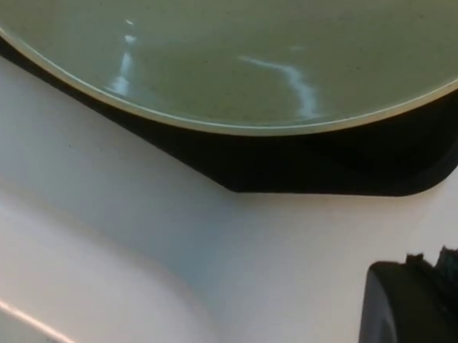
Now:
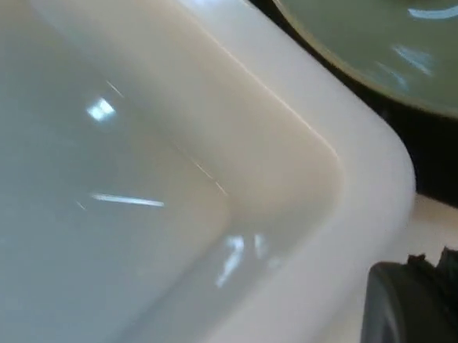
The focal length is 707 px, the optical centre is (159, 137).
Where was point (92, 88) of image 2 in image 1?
out of view
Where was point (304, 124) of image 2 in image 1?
[28, 322]
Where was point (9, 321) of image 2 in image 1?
out of view
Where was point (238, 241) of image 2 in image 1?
hidden
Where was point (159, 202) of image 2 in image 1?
out of view
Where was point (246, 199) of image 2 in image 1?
hidden
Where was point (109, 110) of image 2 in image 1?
out of view
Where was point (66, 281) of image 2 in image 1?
out of view
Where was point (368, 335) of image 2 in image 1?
on the gripper
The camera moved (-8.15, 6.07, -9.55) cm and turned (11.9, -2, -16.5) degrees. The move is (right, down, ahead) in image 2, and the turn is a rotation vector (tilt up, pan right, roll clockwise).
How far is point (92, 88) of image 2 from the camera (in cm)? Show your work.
Same point in image 1: out of view, so can't triangulate
Estimated depth ≈ 37.5 cm
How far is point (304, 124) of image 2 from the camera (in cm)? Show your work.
Same point in image 1: (28, 322)
Lens distortion: small
With the camera's turn undone = (28, 322) rotated by (-11.9, 2, 16.5) degrees = (-28, 440)
Parallax in x = -28 − 304 = -332 px
Pixels from centre = -28 − 159 = -187 px
Depth = (focal length × move right − pixels from centre × move ahead) ÷ parallax = (707 × (-8.15) − (-187) × (-9.55)) ÷ (-332) = (-5762.05 − 1785.85) ÷ (-332) = -7547.9 ÷ (-332) = 22.7 cm
